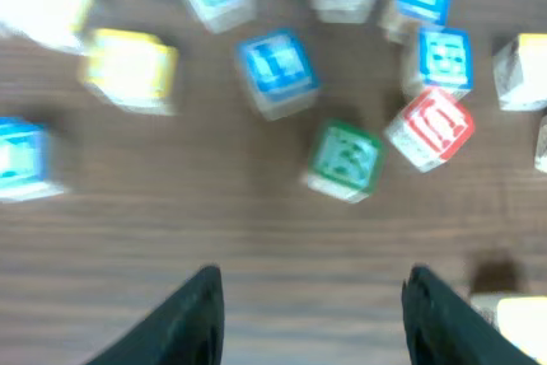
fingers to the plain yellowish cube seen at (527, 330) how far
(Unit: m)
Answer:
~0.153 m
